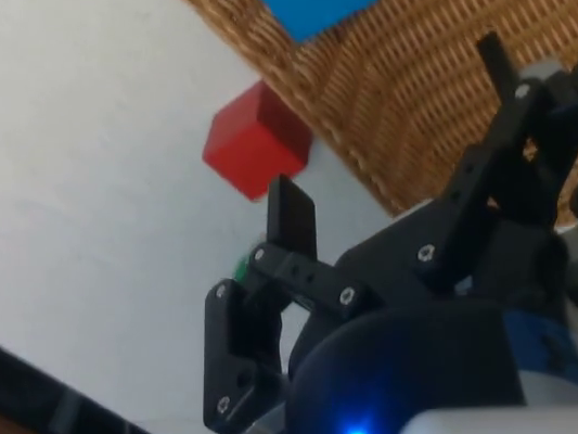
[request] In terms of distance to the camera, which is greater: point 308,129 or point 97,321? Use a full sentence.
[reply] Given point 308,129 and point 97,321, the farther one from the lens is point 97,321.
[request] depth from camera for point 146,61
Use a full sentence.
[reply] Point 146,61 lies at roughly 42.8 cm from the camera.
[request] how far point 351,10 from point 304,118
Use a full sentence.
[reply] In the real scene, point 351,10 and point 304,118 are separated by 7.5 cm, point to point.
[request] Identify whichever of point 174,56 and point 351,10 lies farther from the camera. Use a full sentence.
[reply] For point 174,56 versus point 351,10, the deeper object is point 174,56.
